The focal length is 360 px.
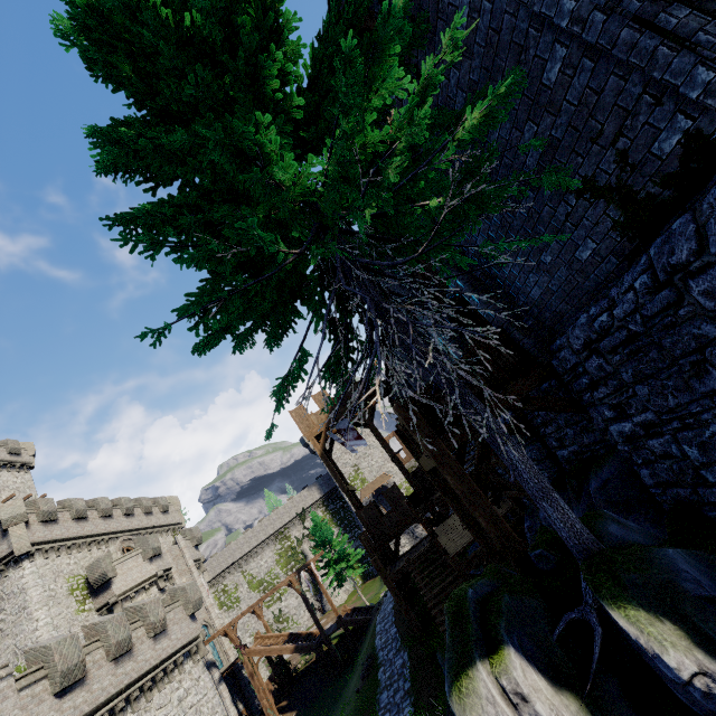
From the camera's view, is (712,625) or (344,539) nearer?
(712,625)

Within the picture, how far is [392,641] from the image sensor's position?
18453mm

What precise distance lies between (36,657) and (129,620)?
601 centimetres

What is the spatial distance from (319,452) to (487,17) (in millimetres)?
22478

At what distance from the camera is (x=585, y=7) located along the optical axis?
3.51 m

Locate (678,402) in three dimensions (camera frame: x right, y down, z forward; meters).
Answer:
(4.22, 0.58, 4.71)

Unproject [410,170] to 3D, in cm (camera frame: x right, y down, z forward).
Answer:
(56, -202, 386)

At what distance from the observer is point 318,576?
33469mm

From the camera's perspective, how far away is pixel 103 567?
27906 millimetres

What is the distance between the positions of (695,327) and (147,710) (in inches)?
1068

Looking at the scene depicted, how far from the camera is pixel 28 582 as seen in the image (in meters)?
24.8

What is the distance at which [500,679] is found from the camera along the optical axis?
11.6 ft

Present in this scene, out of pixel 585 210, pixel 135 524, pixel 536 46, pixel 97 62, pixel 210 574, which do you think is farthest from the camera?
pixel 210 574

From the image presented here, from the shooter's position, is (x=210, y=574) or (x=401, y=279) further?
(x=210, y=574)

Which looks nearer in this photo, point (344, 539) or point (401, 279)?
point (401, 279)

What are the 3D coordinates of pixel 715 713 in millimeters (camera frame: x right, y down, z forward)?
(2720, 2703, 2725)

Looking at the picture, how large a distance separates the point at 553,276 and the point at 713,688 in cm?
518

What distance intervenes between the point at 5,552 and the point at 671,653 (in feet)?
122

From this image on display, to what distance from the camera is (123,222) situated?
436 cm

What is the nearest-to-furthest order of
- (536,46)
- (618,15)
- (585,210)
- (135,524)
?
1. (618,15)
2. (536,46)
3. (585,210)
4. (135,524)

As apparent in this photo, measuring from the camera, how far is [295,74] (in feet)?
15.0

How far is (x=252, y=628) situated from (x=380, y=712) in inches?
1900

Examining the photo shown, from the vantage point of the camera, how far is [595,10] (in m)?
3.46
